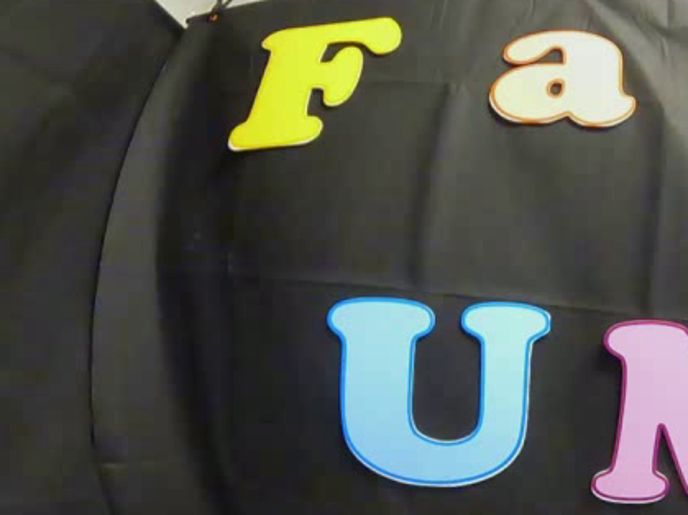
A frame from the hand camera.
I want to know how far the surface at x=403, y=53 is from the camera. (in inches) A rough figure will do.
36 inches

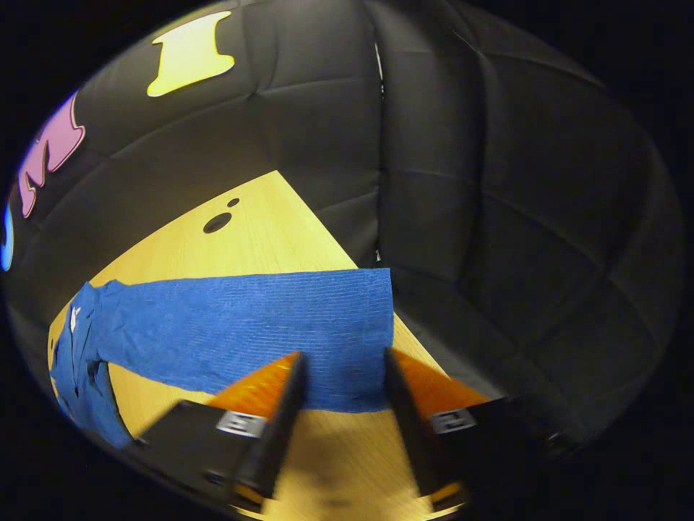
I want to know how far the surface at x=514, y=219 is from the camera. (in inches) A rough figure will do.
15 inches

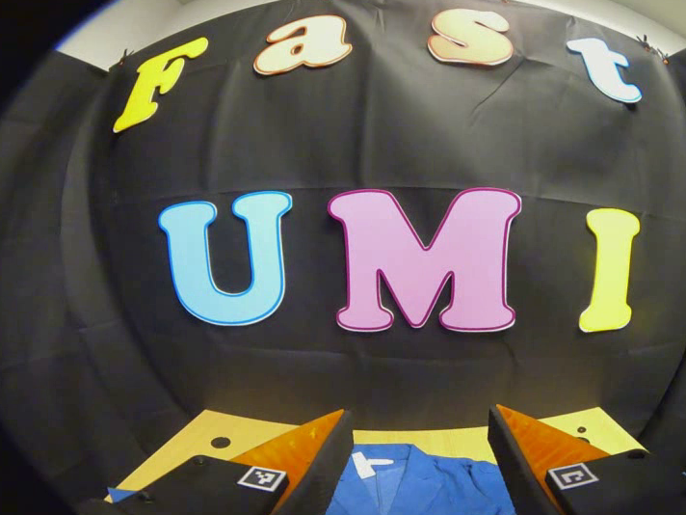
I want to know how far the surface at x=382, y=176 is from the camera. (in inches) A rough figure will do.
23 inches

